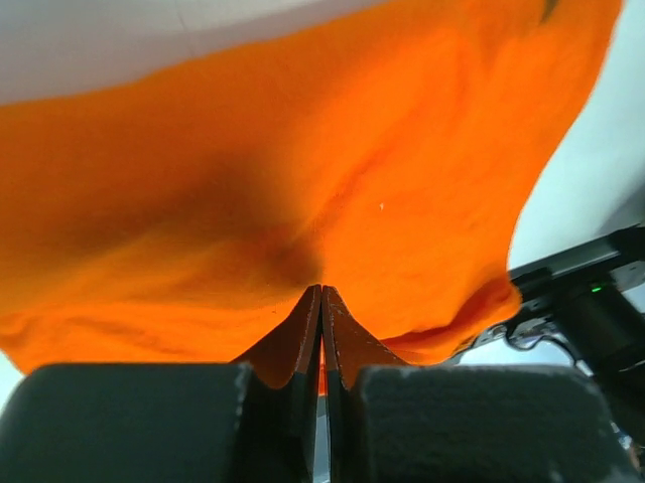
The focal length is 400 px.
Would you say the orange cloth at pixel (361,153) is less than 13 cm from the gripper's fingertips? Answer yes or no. yes
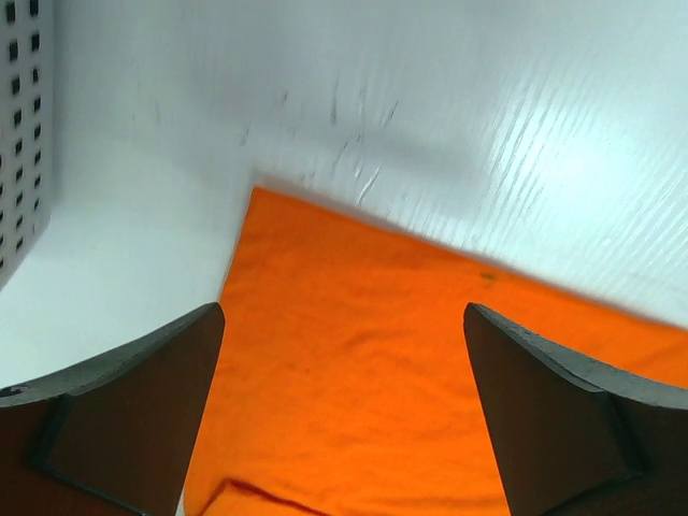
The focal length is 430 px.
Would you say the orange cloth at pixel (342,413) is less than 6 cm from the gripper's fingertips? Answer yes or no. no
